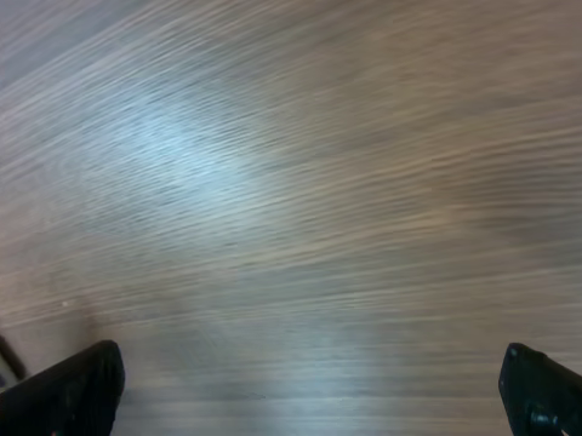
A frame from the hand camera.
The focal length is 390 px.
Depth reading at the surface at column 474, row 223?
Answer: 6.9 in
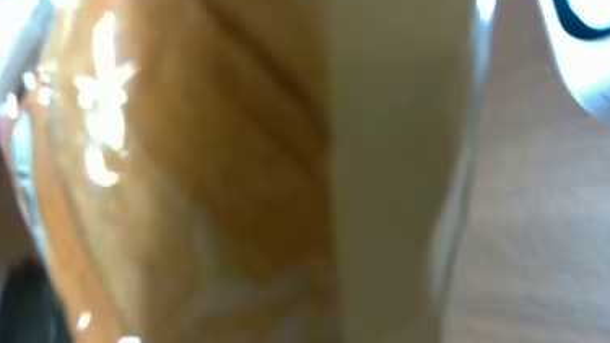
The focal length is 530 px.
Depth reading at the surface at column 524, row 204?
Answer: 10.7 in
